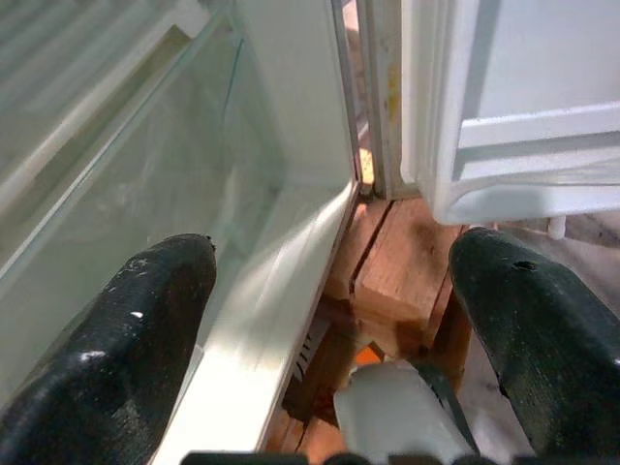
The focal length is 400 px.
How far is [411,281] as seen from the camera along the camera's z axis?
441 mm

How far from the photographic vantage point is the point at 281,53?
0.346 metres

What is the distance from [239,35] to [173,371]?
0.315m

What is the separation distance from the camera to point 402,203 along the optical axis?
1.618 feet

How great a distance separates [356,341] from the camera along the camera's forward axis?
1.940 feet

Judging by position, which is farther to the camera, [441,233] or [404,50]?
[441,233]

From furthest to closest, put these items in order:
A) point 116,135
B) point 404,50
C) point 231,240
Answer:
point 231,240 > point 404,50 > point 116,135

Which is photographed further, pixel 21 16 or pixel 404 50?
pixel 404 50

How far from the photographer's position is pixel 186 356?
0.275ft

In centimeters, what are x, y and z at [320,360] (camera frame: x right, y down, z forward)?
(1.0, 19.2, 58.4)

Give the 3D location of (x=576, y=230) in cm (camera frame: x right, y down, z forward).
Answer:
(45.4, -0.1, 68.0)

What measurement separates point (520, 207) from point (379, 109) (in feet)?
0.517

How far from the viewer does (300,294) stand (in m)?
0.397

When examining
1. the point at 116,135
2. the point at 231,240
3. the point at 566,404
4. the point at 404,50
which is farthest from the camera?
the point at 231,240

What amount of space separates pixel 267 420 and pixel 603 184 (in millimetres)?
360

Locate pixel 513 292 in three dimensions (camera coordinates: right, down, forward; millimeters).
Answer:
(38, 12, 74)

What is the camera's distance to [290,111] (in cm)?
39.9

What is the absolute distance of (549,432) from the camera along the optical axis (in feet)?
0.222

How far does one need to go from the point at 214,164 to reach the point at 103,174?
0.416 ft

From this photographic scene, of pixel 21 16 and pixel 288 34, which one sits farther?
pixel 288 34

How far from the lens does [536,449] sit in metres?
0.072

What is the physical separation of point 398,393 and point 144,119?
24.8 cm

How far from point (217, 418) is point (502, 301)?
32.4cm
